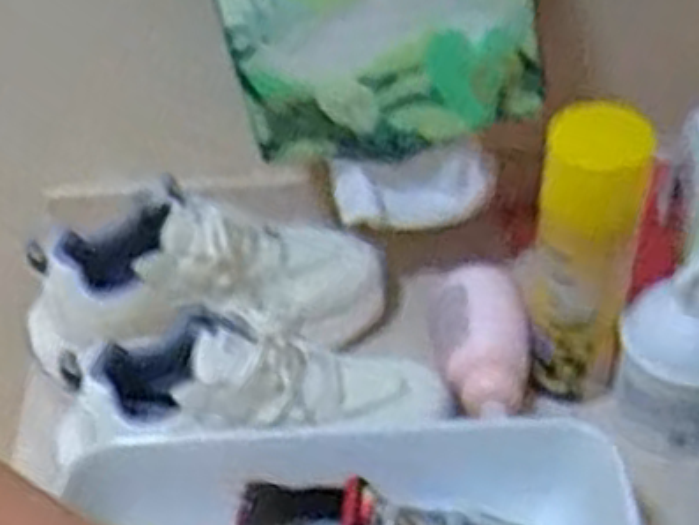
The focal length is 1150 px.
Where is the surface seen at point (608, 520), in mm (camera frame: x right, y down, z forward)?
(146, 146, 644)

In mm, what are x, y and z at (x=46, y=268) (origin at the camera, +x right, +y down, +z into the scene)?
(-211, 4, 804)

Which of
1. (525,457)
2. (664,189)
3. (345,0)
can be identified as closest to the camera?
(525,457)

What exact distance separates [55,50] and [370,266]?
0.280m

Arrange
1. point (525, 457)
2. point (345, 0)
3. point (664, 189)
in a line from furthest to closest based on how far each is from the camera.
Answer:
point (664, 189), point (345, 0), point (525, 457)

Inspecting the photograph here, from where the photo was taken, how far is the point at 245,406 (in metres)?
0.703

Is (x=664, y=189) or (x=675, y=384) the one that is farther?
(x=664, y=189)

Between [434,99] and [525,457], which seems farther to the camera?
[434,99]

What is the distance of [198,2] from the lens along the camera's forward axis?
31.36 inches

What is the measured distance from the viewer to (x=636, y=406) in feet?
2.542

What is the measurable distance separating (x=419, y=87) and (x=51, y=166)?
1.036ft

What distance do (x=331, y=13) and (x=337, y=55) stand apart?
0.028m

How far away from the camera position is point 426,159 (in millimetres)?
813

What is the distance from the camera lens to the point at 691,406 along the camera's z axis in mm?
746

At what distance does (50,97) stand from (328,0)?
261 millimetres

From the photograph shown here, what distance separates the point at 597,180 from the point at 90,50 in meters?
0.391

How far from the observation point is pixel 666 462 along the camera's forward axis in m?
0.774

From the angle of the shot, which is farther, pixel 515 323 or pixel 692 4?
pixel 692 4

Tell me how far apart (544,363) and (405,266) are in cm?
13.5

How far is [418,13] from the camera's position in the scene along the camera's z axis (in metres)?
0.734

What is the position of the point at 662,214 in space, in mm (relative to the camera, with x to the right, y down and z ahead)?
(240, -37, 884)

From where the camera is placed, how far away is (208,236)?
0.789 m

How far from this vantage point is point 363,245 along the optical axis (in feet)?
2.842
